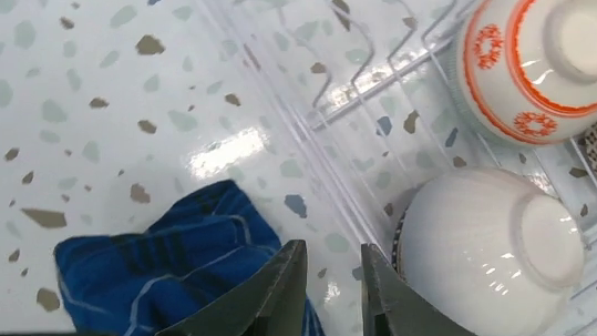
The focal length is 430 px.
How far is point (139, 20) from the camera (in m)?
0.311
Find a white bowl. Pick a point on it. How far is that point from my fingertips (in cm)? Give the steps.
Where the fingertips would meet: at (333, 250), depth ≈ 14.8 cm
White bowl: at (491, 247), depth ≈ 23.2 cm
Forward = object depth − fingertip depth = 23.2 − 14.8 = 8.4 cm
Right of the fingertips ≈ 8.0 cm
Down from the fingertips ≈ 1.3 cm
Total distance = √(forward² + right² + down²) = √(8.4² + 8.0² + 1.3²) = 11.7 cm
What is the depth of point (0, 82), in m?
0.306
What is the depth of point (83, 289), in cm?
21.6
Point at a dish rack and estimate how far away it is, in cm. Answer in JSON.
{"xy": [331, 11], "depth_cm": 32.2}
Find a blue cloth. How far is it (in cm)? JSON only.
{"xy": [130, 286], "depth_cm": 21.8}
